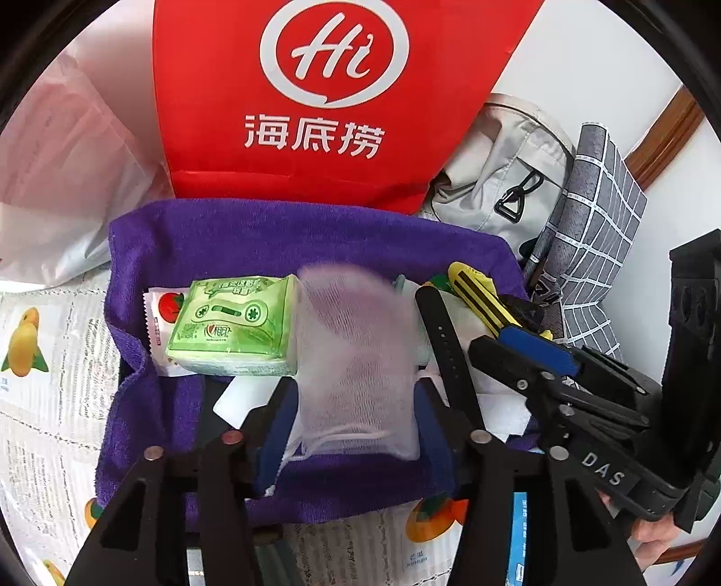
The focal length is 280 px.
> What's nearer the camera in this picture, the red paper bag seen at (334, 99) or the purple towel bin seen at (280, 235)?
red paper bag
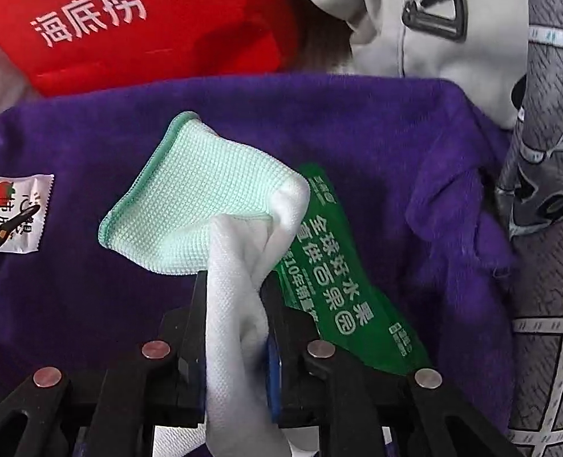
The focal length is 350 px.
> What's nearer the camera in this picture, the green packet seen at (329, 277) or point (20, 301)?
green packet seen at (329, 277)
